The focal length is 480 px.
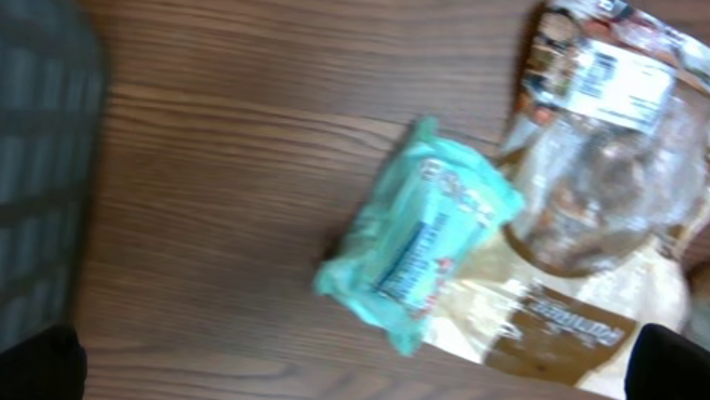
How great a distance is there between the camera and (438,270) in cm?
27.6

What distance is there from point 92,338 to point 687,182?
1.239ft

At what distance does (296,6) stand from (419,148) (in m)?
0.113

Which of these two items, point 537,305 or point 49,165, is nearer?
point 49,165

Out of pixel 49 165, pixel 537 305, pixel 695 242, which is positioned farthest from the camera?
pixel 695 242

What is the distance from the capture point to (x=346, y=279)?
0.280m

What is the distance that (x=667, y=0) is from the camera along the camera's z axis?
0.977ft

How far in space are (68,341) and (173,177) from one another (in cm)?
22.1

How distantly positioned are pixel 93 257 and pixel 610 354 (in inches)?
12.70

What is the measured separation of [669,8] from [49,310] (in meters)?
0.410

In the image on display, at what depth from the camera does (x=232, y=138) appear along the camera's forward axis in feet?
0.962

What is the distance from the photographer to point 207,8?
11.13 inches

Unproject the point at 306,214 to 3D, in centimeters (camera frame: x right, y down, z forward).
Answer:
(-3.1, 0.9, 30.1)

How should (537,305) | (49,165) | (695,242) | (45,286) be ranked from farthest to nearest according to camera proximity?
(695,242) → (537,305) → (45,286) → (49,165)

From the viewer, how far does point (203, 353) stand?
30.9 centimetres

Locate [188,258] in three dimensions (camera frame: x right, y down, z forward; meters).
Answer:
(-0.106, 0.037, 0.301)

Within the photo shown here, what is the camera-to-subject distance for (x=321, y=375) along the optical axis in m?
0.315

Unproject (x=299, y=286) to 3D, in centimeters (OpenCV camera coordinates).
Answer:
(-3.6, 5.5, 30.7)

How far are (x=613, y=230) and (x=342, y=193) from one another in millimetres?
159

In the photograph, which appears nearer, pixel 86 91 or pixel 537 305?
pixel 86 91

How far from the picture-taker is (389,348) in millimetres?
315

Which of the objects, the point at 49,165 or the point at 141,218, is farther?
the point at 141,218

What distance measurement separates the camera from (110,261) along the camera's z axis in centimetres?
29.8
